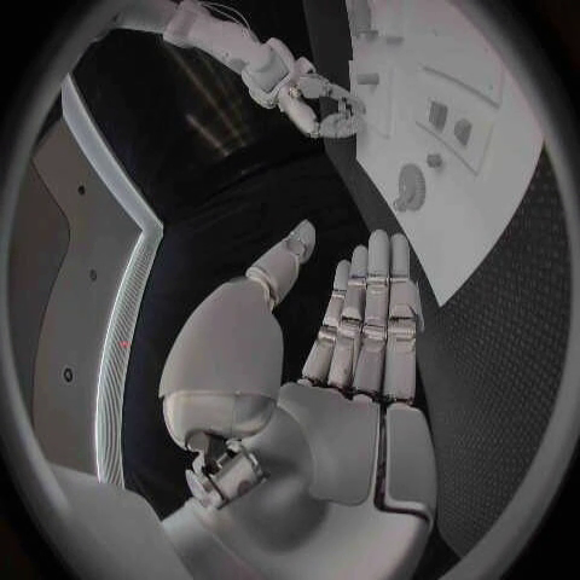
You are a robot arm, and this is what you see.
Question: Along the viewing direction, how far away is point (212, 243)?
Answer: Roughly 1.27 meters from the viewpoint.

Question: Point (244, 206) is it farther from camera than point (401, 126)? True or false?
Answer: true

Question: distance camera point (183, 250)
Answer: Maybe 1.37 meters.

